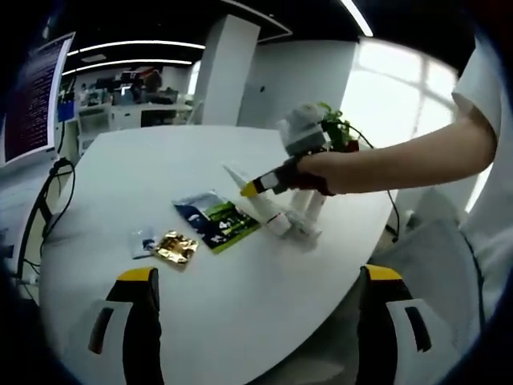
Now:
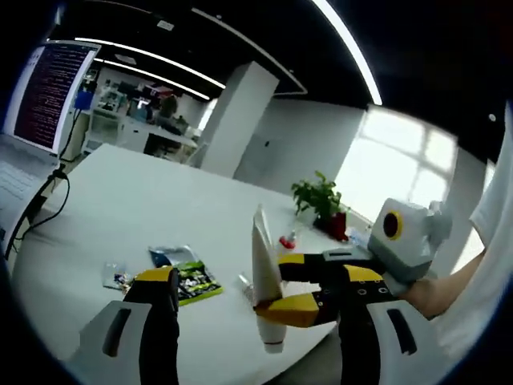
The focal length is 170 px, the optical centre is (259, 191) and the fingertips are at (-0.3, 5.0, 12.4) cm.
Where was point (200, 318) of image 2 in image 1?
[243, 259]
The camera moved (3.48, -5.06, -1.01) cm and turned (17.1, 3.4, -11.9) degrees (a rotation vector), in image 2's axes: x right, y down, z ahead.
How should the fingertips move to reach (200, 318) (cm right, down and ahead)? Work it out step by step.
Match in image 1: (243, 259)
Lens distortion: too large to triangulate
Depth ≈ 22.7 cm
Right of the camera ≈ -10.5 cm
Down from the camera ≈ 22.5 cm
Offset = (right, down, depth) - fingertips = (-10.5, 22.5, 22.7) - (-0.3, 5.0, 12.4) = (-10.2, 17.5, 10.3) cm
Would closing now pinch that exact spot? no
